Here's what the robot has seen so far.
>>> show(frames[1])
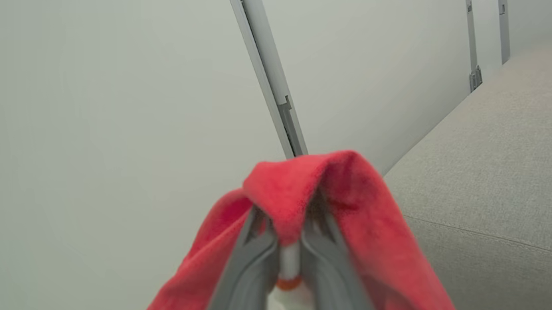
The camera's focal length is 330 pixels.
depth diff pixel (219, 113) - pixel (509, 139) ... 146 millimeters.
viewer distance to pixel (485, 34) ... 1425 millimeters.
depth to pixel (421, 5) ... 1120 millimeters.
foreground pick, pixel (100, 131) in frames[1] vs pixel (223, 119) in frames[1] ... Pixel (100, 131) in frames[1].
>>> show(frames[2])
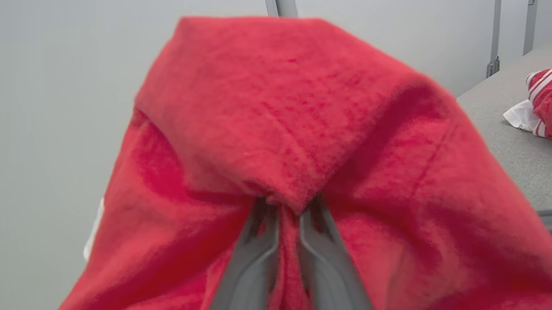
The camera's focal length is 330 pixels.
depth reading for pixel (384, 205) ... 93 millimeters.
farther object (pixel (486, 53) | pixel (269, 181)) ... Pixel (486, 53).
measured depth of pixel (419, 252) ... 96 millimeters.
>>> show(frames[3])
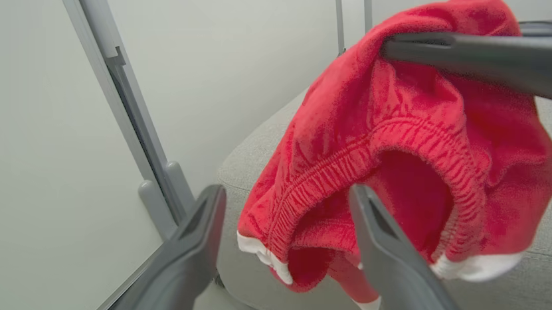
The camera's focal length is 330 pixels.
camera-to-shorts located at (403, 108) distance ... 133 millimeters.
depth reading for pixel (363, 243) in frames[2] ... 92 millimeters.
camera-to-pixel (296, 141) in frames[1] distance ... 806 millimeters.
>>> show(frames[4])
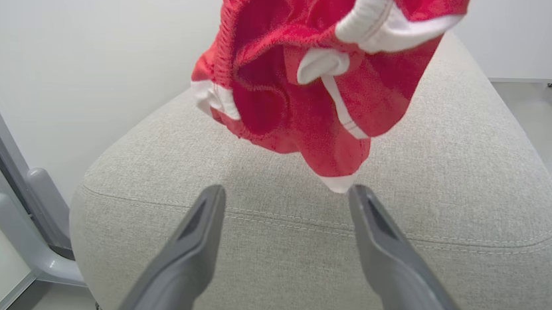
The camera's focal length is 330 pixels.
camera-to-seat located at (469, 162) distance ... 293 millimeters.
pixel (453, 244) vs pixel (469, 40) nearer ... Pixel (453, 244).
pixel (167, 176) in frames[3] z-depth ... 752 millimeters.
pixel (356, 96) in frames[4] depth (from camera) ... 162 millimeters.
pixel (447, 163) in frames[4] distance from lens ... 294 millimeters.
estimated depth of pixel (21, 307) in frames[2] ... 512 millimeters.
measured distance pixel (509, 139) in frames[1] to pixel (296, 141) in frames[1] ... 446 millimeters.
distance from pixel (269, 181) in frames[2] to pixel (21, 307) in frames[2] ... 634 millimeters.
